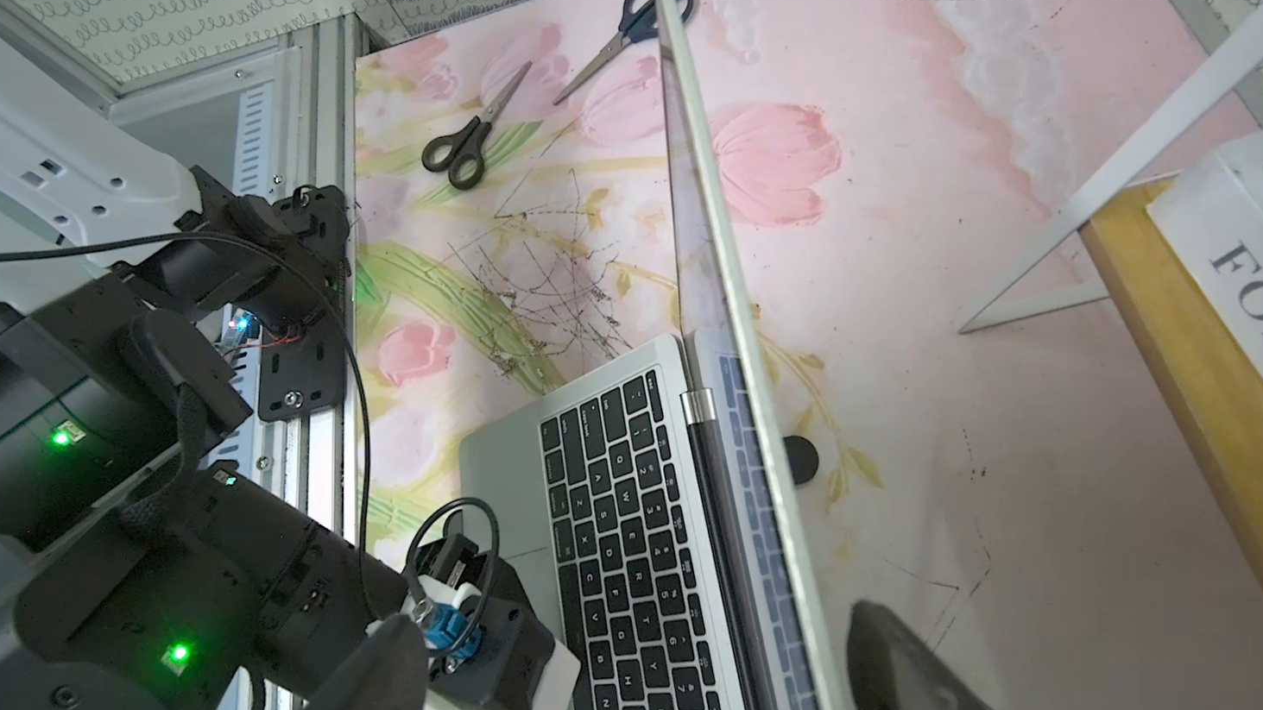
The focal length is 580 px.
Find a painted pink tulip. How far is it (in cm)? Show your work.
Position in the image: (773, 143)
Edges: (776, 103), (776, 225)
Span in pixels = 225 - 103 = 122 px
True span ≈ 10.6 cm
Distance = focal length · true span / span in pixels = 580 · 10.6 / 122 = 50.4 cm
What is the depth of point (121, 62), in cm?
63.0
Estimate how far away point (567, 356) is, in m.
0.454
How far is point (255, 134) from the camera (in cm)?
59.5
